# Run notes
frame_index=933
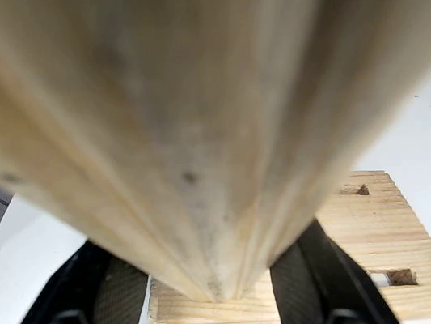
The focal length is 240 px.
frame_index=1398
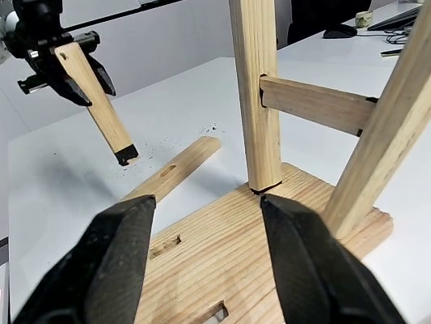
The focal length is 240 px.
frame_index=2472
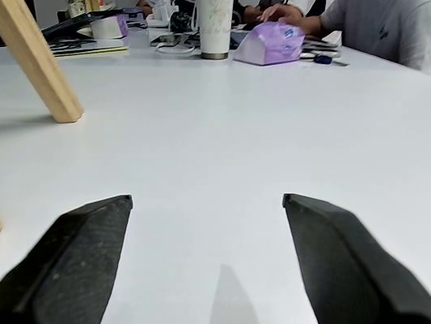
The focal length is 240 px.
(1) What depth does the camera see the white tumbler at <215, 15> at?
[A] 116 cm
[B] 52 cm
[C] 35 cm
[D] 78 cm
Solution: [B]
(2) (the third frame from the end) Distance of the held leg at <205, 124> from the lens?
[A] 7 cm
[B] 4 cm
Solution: [B]
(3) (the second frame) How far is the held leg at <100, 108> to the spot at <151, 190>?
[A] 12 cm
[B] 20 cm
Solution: [A]
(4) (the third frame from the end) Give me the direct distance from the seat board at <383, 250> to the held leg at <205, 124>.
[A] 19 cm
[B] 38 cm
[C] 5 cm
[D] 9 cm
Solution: [A]
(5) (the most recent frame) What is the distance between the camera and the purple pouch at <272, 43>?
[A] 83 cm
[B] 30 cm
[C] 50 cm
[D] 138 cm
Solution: [C]
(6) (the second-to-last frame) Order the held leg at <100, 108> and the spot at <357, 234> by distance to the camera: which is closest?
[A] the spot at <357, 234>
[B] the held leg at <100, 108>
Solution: [A]
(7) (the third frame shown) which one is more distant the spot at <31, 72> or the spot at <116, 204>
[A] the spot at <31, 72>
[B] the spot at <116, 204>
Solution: [A]
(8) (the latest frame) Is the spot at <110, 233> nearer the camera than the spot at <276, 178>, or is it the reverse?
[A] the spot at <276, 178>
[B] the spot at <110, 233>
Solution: [B]
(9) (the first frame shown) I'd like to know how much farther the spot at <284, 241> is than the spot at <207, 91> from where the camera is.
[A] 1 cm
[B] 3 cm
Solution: [B]
